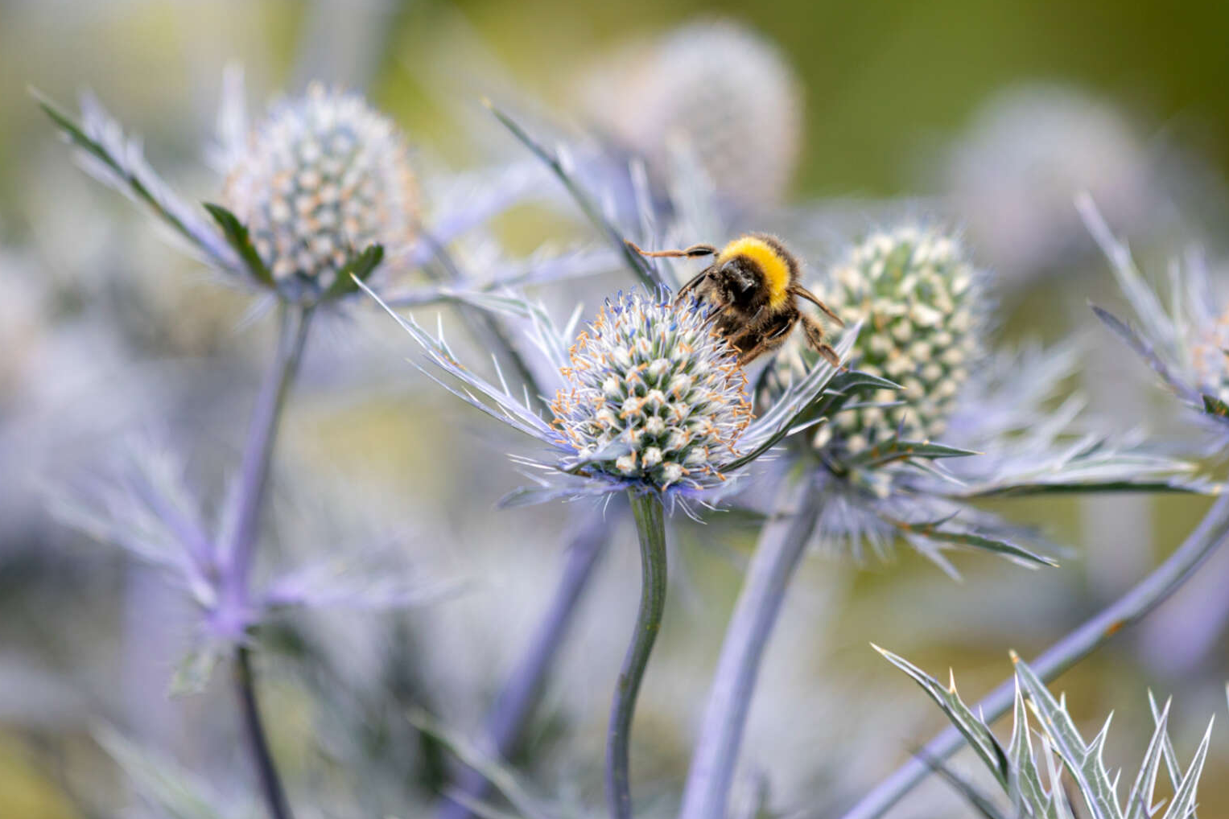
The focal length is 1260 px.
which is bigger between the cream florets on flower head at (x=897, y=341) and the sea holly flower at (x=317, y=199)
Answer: the sea holly flower
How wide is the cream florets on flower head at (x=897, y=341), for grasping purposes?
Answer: 0.02 m
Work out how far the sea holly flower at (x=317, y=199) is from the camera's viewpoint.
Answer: 0.12 m
